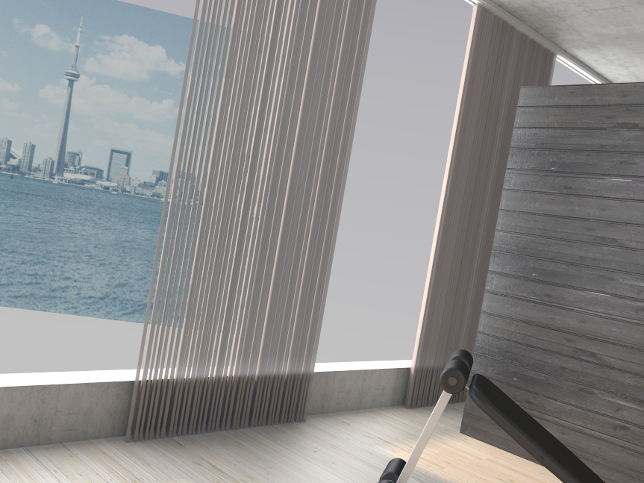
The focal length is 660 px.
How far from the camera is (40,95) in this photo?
30.4 metres

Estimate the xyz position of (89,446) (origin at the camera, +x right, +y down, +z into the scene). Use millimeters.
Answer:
(-1004, 889, 2886)

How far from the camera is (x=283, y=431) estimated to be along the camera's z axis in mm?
3516

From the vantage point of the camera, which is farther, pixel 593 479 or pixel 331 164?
pixel 331 164

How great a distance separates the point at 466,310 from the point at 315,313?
1486 millimetres

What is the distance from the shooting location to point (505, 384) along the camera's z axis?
3.84m

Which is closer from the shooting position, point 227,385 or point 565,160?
point 227,385

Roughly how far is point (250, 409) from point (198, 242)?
3.24 ft

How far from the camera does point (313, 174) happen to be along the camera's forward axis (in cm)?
355

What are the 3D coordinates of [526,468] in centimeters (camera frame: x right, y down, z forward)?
(111, 123, 354)

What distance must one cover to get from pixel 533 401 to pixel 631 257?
97cm

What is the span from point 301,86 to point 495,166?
1.89 m

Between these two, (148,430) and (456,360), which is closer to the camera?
(456,360)

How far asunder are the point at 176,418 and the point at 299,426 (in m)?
0.76

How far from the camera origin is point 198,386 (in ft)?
10.6

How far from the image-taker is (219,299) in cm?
324

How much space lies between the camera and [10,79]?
30.1 m

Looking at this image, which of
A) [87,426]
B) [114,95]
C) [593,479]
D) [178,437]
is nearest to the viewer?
[593,479]

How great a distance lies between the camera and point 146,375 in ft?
9.92

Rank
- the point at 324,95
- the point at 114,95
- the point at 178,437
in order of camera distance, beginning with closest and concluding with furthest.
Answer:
the point at 178,437 → the point at 324,95 → the point at 114,95

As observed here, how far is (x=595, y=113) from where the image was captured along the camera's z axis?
11.9 feet

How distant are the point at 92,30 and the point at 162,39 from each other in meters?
3.06

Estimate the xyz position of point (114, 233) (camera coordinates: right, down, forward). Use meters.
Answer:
(-9.75, -0.38, 31.49)
